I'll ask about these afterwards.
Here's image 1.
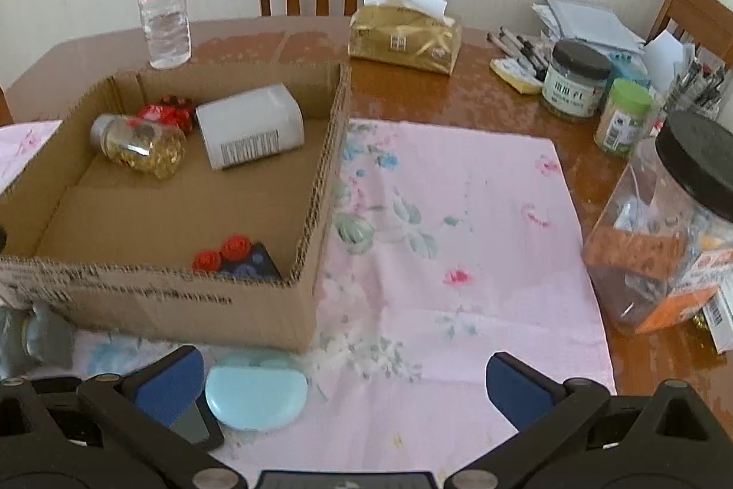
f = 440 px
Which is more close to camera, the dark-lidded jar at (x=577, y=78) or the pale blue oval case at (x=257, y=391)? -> pale blue oval case
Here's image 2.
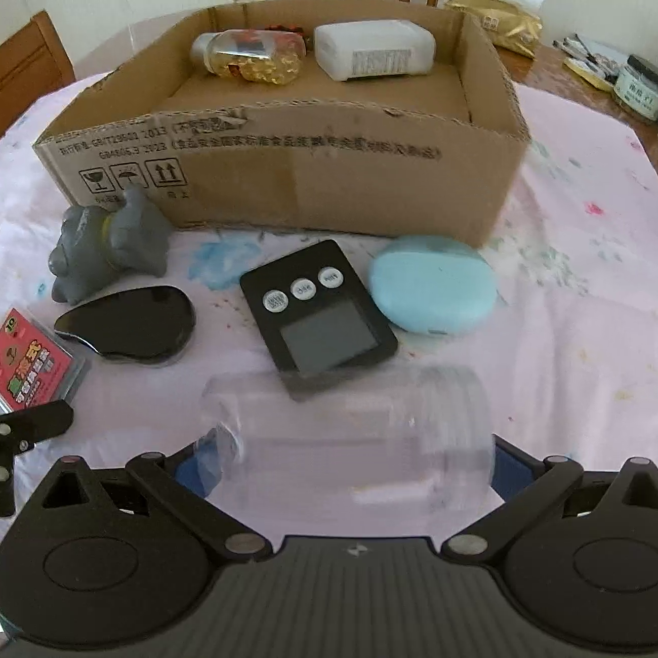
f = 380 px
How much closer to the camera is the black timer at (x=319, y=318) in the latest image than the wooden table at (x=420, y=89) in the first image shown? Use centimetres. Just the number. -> 31.0
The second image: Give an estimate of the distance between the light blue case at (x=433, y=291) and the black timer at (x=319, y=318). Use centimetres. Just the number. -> 5.1
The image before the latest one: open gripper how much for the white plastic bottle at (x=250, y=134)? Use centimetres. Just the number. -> 8.2
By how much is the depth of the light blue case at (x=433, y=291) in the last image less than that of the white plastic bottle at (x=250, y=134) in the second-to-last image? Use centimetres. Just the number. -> 18.1
